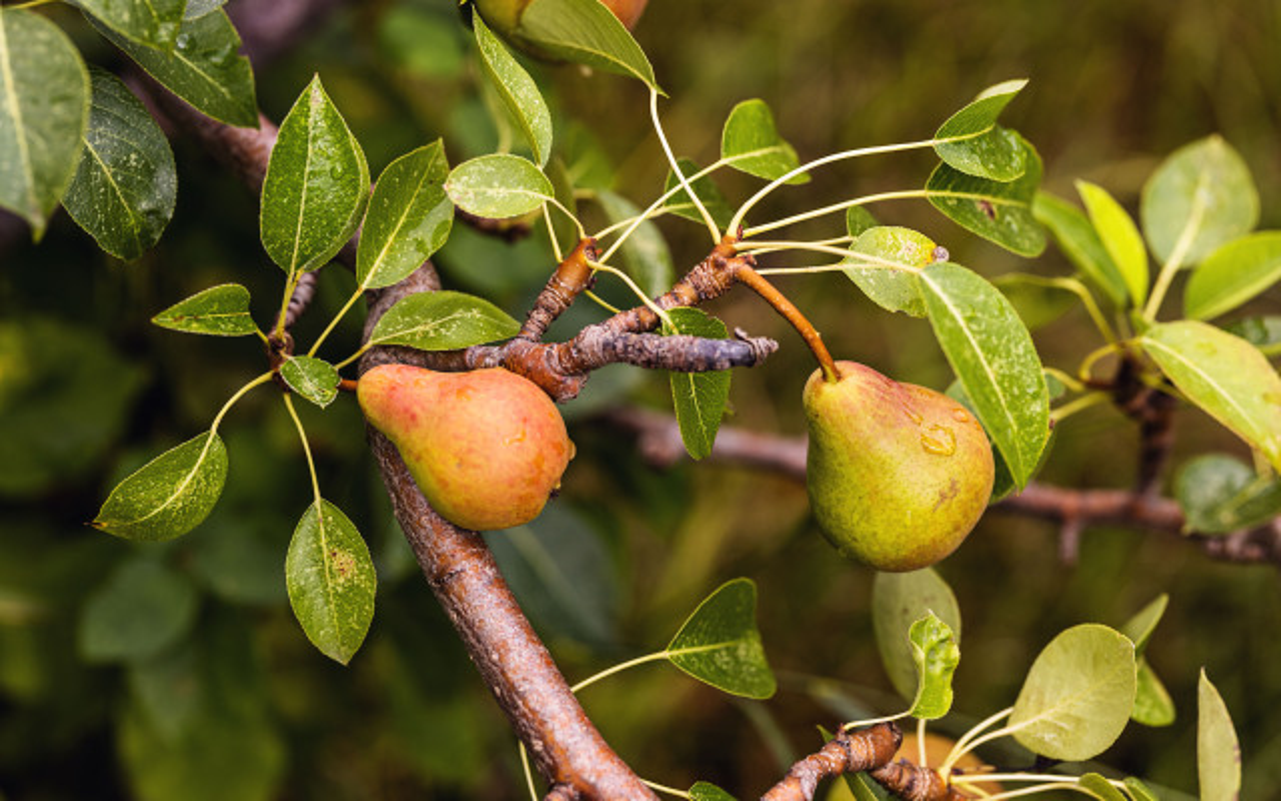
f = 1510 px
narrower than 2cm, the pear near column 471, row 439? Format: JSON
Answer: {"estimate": false}
